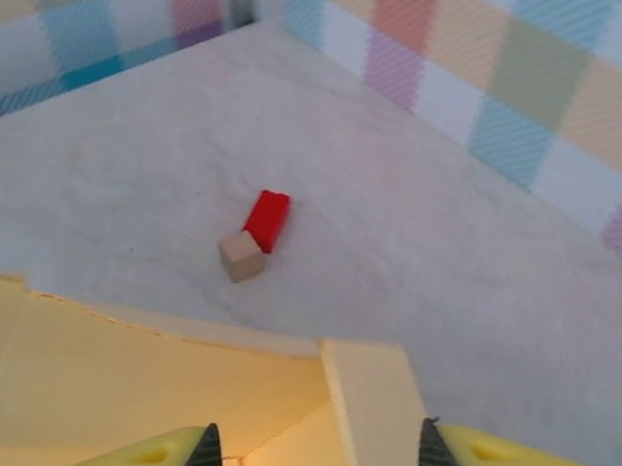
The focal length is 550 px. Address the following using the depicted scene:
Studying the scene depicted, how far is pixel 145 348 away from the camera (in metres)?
0.199

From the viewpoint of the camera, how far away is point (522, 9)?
0.508 metres

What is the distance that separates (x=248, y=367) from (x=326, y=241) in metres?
0.325

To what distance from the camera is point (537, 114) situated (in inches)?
21.49

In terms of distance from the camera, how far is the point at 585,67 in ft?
1.597

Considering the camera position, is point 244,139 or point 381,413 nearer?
point 381,413

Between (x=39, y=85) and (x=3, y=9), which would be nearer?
(x=3, y=9)

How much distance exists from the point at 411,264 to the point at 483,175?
163mm

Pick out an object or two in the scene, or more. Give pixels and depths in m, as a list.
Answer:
- box (375, 429): 0.186 m

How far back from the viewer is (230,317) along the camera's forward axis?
48.0 cm

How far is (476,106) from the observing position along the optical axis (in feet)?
1.970

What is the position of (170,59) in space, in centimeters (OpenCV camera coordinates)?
(-19.0, -23.5, 74.5)

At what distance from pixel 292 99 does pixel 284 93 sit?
15mm

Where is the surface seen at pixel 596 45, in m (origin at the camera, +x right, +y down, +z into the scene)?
(0.245, -0.161, 0.470)

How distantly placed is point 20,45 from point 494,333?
2.099 ft

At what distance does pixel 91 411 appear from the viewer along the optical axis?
9.01 inches

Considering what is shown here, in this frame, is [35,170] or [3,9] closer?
[35,170]

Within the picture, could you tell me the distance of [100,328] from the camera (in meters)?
0.186
